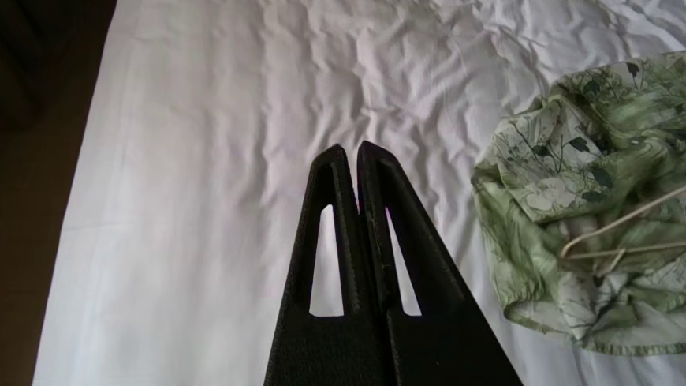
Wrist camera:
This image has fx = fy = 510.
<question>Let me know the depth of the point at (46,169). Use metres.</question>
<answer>Estimated at 1.219 meters.</answer>
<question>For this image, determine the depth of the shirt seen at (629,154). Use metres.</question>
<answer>It's roughly 0.584 meters from the lens.</answer>
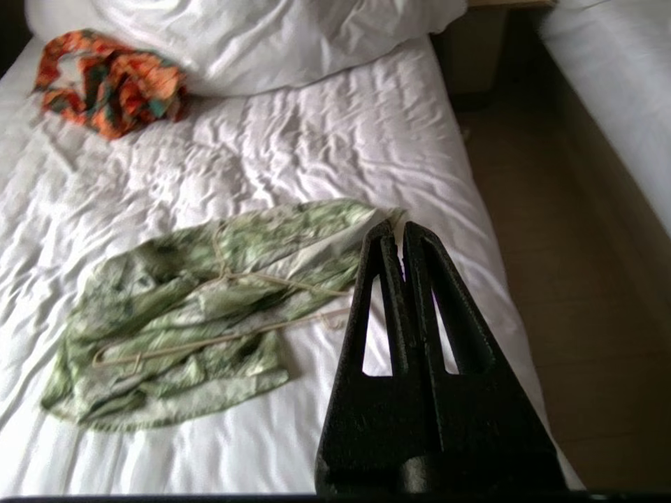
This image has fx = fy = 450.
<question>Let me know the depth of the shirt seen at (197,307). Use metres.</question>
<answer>Estimated at 0.694 meters.</answer>
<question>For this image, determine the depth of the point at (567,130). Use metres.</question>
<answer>It's roughly 1.771 meters from the lens.</answer>
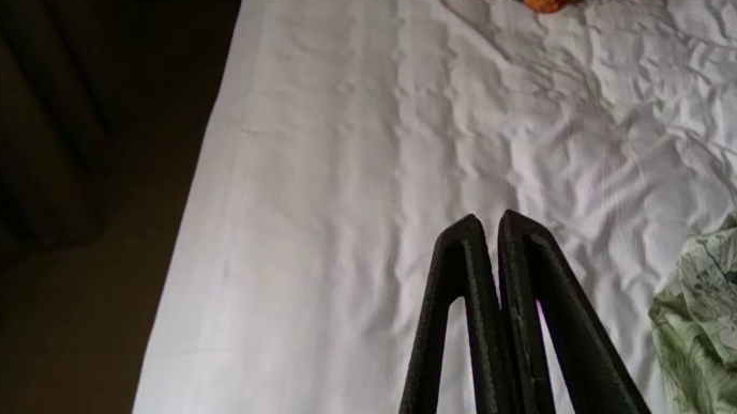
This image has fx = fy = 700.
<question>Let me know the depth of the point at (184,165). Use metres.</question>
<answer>Estimated at 1.610 meters.</answer>
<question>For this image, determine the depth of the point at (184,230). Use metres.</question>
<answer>It's roughly 0.737 meters from the lens.</answer>
